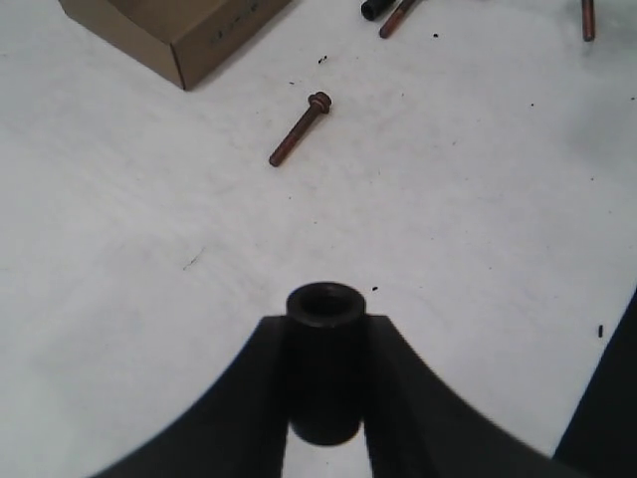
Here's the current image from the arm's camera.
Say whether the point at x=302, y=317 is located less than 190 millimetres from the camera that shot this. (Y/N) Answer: Y
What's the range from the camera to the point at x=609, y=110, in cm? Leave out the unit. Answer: 42.3
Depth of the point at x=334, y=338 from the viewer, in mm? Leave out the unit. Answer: 102
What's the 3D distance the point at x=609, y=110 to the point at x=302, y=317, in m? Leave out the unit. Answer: 0.422
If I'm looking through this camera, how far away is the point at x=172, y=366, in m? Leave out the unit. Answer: 0.316
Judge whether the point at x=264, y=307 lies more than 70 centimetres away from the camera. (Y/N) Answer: N
